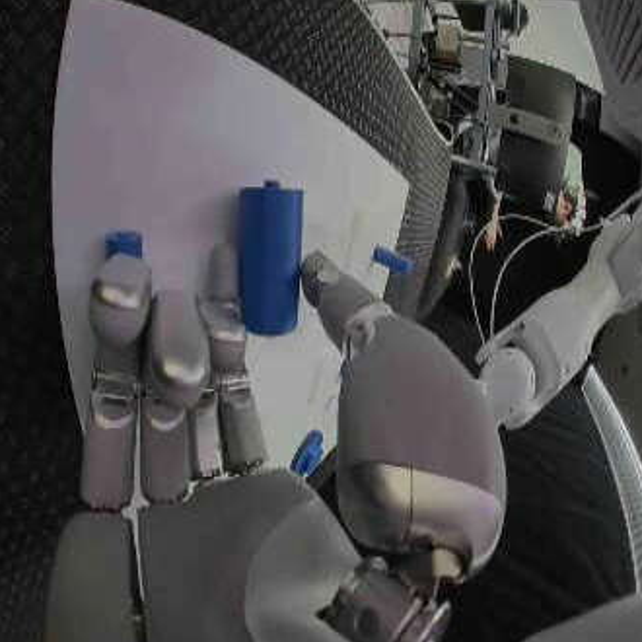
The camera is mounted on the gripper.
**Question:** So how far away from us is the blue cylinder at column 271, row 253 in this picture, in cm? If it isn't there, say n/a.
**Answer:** ~12.2 centimetres

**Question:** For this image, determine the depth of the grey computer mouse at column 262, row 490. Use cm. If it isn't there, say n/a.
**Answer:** n/a

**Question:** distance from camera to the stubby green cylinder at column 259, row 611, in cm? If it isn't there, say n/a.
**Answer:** n/a

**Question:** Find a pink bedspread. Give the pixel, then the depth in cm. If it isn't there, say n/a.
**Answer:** n/a

